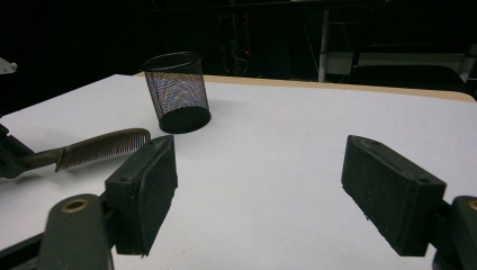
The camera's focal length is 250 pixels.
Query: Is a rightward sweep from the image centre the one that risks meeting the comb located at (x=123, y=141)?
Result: No
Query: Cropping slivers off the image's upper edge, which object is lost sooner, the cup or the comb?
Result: The cup
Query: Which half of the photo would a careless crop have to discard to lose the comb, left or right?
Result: Left
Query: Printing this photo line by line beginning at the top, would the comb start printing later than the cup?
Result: Yes
